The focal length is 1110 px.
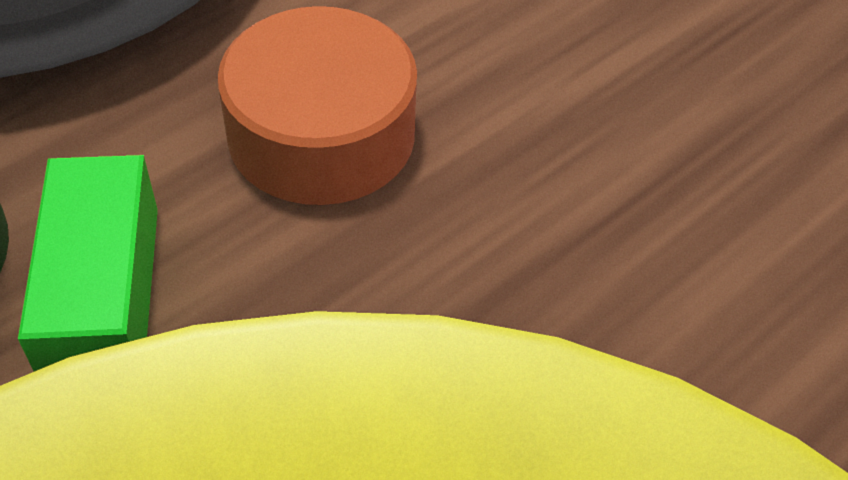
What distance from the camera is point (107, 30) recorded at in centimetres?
26.5

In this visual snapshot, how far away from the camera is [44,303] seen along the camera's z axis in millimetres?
211

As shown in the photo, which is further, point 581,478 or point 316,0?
point 316,0

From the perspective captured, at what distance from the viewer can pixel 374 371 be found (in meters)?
0.203

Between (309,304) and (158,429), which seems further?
(309,304)

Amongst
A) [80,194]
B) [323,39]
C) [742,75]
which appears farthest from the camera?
[742,75]

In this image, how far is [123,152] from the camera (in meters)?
0.261

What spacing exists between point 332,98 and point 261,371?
0.227 feet

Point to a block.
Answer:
(89, 259)

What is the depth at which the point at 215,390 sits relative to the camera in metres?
0.200

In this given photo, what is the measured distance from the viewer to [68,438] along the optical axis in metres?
0.194

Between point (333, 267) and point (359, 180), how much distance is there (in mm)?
21

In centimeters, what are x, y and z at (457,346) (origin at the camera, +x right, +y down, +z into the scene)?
(0.6, 2.0, 20.3)

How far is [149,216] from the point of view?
0.239 meters

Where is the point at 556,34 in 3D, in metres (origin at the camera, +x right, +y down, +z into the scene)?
(0.035, -0.054, 0.290)

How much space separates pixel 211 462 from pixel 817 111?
0.566ft

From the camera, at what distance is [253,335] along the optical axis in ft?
0.665

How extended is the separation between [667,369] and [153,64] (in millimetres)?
146
